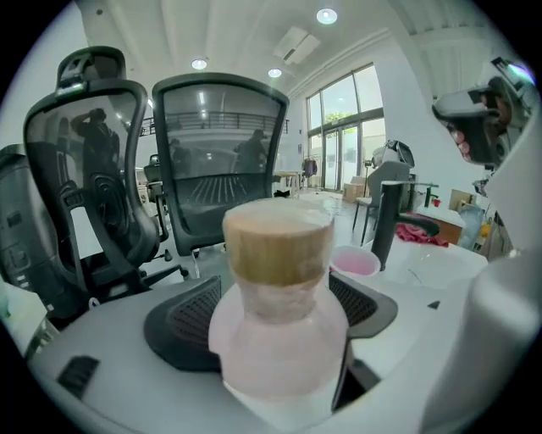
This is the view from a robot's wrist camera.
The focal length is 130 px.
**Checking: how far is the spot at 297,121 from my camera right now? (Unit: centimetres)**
It's roughly 479.4 centimetres from the lens.

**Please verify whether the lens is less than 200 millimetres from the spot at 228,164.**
no

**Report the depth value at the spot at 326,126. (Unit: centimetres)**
The camera is 402.1 centimetres from the spot at 326,126.

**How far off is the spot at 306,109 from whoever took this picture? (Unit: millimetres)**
It's roughly 4498 millimetres from the lens.

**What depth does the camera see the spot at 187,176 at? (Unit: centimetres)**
About 41.1 centimetres.

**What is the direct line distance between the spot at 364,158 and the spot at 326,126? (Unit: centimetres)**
I get 194.2 centimetres.

